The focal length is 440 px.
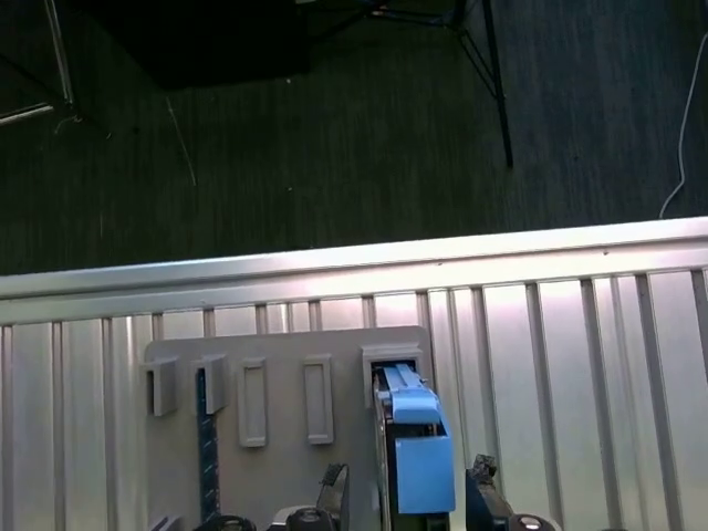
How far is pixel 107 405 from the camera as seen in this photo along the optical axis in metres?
0.313

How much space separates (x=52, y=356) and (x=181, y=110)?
942 millimetres

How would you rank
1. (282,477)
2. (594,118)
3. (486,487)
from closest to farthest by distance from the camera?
(486,487), (282,477), (594,118)

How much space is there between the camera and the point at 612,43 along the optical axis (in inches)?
42.66

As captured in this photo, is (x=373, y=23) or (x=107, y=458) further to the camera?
(x=373, y=23)

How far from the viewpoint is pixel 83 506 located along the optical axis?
31.2 cm

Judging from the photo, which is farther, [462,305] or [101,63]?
[101,63]

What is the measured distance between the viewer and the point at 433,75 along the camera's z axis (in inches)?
42.57

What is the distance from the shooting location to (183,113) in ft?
3.611

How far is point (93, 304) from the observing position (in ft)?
1.030

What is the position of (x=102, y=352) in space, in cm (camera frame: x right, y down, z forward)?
(-18.2, 5.9, 31.3)

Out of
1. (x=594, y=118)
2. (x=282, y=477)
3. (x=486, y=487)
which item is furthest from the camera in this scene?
(x=594, y=118)

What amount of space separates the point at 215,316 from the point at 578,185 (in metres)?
1.012

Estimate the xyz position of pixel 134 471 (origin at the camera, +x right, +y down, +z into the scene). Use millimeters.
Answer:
(-158, 145, 311)

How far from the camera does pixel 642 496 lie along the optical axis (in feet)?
1.012

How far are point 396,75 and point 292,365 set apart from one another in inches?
38.06

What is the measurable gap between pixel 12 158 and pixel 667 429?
142.1 cm

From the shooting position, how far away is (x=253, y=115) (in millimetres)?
1092

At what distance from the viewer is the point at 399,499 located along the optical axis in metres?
0.158

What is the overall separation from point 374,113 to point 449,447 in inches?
40.43

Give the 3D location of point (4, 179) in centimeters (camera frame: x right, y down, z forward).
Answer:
(-89.6, -23.3, 111.0)

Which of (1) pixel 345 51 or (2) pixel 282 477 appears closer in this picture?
(2) pixel 282 477

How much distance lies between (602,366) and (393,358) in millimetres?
156
